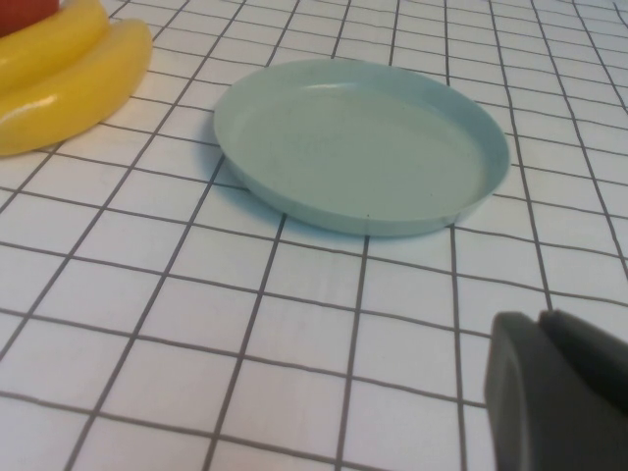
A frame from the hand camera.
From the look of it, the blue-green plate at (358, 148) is 40.5 cm from the camera.
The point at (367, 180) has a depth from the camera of 38.0 cm.
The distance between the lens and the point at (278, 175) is 37.5 cm.
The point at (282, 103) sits 43.6 cm from the camera.
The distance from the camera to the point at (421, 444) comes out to 24.6 cm.
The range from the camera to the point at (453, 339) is 29.3 cm.
